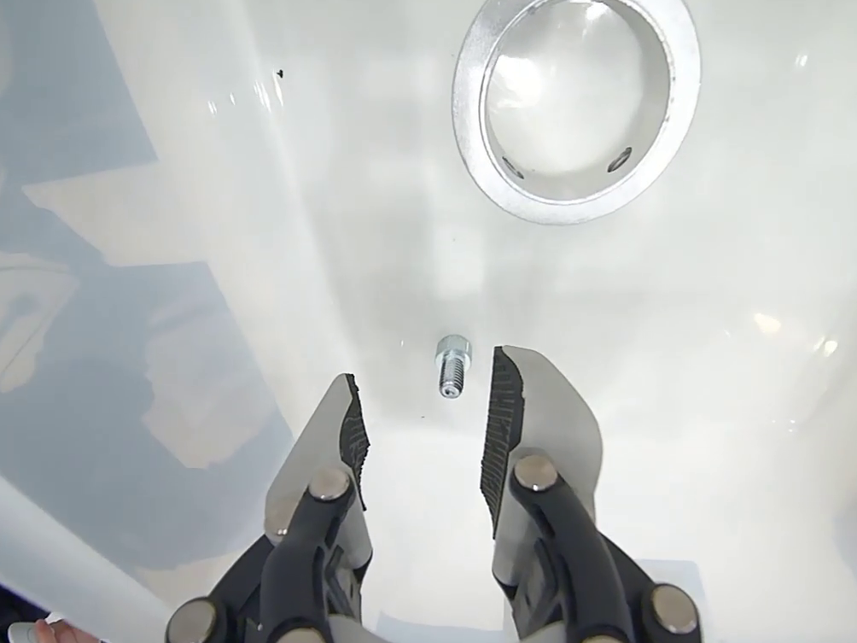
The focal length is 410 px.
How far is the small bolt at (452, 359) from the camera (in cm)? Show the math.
True size ≈ 2.2 cm
Endpoints: (446, 398), (457, 334)
Size in pixels = √((457 - 446)² + (398 - 334)²) = 65 px
Depth = focal length × true size / size in pixels = 410 × 2.2 / 65 = 13.9 cm
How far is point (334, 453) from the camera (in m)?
0.10
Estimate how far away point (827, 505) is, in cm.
18.3
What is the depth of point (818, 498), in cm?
18.0
